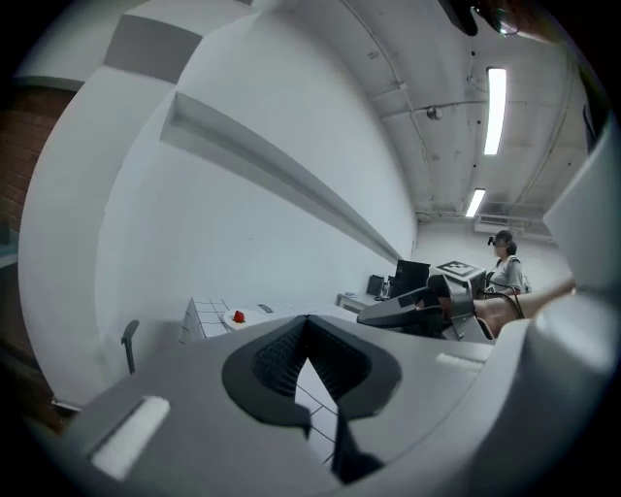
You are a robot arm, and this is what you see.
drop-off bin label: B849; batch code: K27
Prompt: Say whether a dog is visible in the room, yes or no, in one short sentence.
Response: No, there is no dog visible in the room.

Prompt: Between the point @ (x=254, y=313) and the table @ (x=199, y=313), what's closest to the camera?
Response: the table

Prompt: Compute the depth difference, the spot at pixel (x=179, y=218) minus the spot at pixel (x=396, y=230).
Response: roughly -137.2 centimeters

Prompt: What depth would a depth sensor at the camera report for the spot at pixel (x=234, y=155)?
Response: roughly 58.7 centimeters

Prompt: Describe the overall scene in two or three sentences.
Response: A wide-angle view from a gripper looks across a room with white walls and long ceiling lights. A tiled white surface with a small red item sits ahead, and a second hand-held device with a marker pattern on it is at the right. A person stands in the background near a desk.

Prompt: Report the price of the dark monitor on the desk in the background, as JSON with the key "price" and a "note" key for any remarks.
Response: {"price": null, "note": "The price can't be told from the photo."}

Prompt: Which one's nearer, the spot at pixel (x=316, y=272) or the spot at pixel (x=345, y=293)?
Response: the spot at pixel (x=316, y=272)

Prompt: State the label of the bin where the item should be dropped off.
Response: Bin B849

